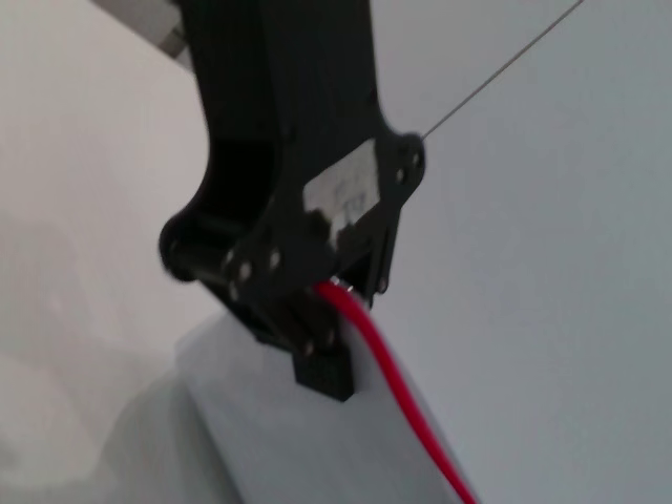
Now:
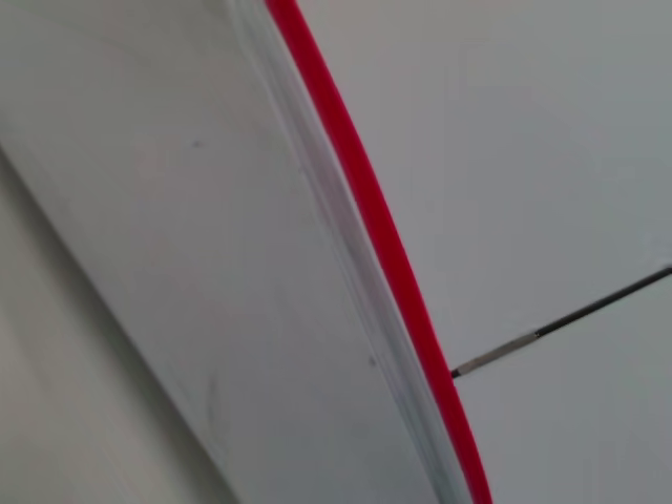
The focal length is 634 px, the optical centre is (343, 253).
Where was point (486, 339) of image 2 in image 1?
out of view
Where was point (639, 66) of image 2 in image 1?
out of view
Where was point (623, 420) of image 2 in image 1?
out of view
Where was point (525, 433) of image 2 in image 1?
out of view
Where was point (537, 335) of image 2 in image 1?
out of view
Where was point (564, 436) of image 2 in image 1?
out of view
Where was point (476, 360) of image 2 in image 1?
out of view
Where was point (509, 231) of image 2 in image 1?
out of view
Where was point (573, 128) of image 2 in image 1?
out of view
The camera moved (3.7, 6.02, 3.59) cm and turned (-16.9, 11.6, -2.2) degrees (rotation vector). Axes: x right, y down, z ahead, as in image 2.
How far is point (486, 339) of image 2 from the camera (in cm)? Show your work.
Match in image 1: out of view, so can't triangulate
Depth ≈ 32.4 cm
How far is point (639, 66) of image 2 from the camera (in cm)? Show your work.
Match in image 1: out of view, so can't triangulate
Depth ≈ 30.3 cm
